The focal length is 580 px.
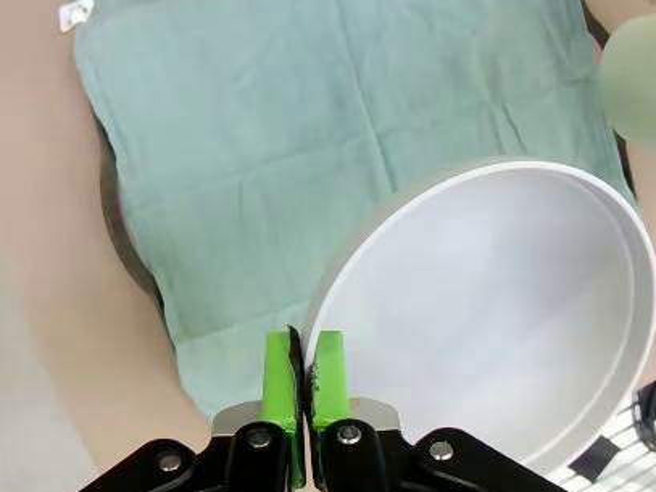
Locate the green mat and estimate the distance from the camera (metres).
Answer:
[329, 81], 0.428 metres

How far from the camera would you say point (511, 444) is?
0.598 ft

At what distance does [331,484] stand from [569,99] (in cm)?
44.2

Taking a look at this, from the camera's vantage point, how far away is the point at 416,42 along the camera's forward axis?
43.2cm

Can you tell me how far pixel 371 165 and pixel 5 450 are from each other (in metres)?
1.380

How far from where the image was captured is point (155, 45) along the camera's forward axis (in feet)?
1.307

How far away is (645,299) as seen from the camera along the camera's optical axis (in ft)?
0.537

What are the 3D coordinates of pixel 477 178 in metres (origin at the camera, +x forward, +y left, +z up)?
(0.160, -0.042, 0.019)

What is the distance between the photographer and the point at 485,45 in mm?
439

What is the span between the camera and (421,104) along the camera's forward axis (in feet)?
1.442

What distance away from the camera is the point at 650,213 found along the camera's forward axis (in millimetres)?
484

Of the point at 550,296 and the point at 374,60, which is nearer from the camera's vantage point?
the point at 550,296

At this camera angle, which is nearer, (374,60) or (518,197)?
(518,197)

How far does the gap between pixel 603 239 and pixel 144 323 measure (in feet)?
1.194

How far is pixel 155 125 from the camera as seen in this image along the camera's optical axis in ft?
1.355

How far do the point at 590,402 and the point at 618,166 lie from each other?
0.350 m

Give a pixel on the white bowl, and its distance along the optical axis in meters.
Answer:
[489,308], 0.183 meters

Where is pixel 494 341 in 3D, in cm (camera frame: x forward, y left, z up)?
(18.6, -5.4, -3.2)

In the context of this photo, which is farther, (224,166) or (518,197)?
(224,166)
